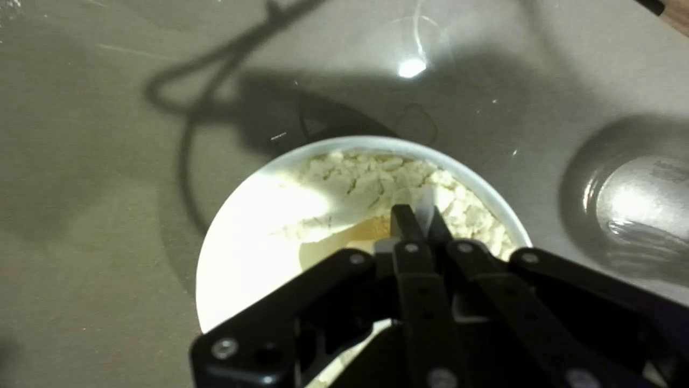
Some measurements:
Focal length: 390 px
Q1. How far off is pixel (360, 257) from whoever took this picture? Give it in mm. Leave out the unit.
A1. 120

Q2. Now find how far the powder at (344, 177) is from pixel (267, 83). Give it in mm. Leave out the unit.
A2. 89

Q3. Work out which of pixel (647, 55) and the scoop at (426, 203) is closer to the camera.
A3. scoop at (426, 203)

